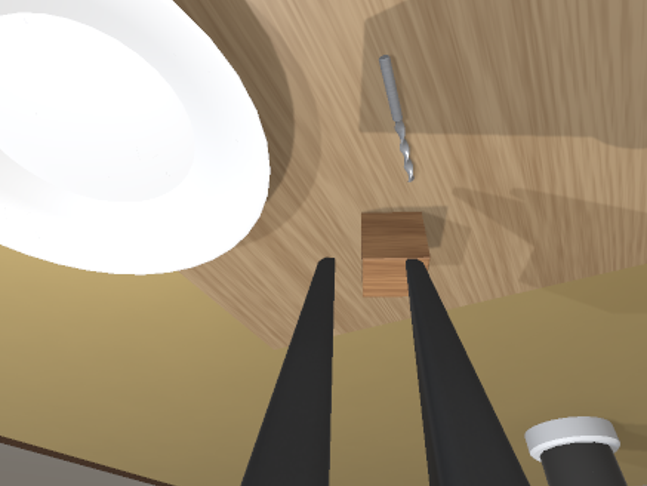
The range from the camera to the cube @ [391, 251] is 19 cm.
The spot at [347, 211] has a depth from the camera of 21 cm.
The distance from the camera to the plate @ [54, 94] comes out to 16 cm.
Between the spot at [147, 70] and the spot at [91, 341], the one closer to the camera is the spot at [147, 70].
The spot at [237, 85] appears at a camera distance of 13 cm.
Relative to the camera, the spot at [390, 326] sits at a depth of 29 cm.
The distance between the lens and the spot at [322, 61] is 15 cm.
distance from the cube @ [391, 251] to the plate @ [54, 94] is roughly 15 cm
